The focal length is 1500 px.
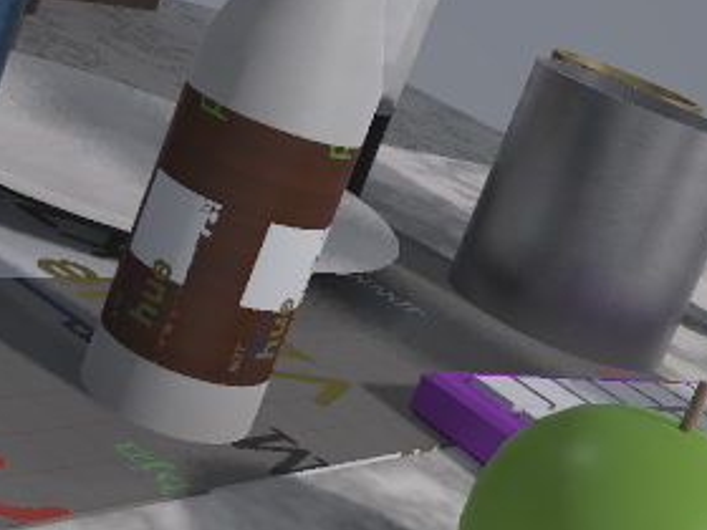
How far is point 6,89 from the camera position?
22.55 inches

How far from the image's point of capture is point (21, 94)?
577mm

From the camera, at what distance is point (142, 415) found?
0.342 m

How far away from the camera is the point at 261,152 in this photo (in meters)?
0.326

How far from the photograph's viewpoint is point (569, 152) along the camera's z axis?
53.8cm

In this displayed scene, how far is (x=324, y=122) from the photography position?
1.074 feet

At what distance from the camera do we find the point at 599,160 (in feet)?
1.748

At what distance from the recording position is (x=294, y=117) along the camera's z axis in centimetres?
32.5
